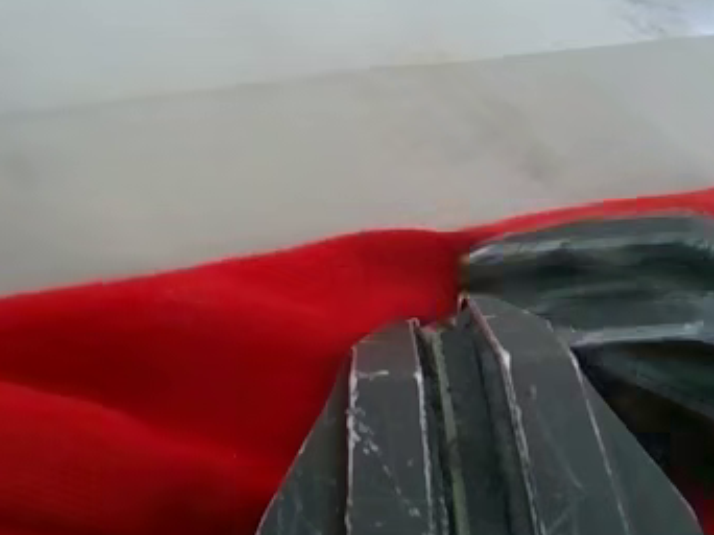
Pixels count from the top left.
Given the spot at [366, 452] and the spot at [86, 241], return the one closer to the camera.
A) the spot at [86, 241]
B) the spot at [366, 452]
B

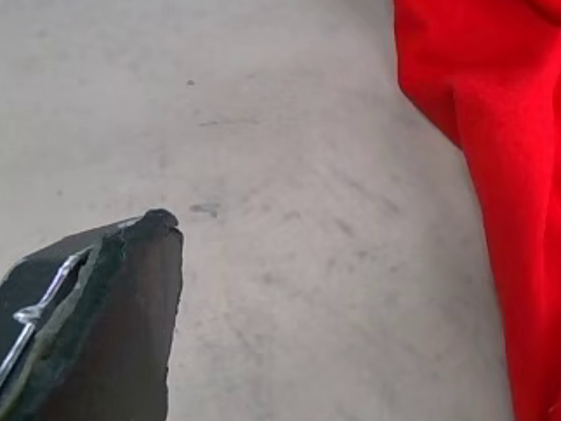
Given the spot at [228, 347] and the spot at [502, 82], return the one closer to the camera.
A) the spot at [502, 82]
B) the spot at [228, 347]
B

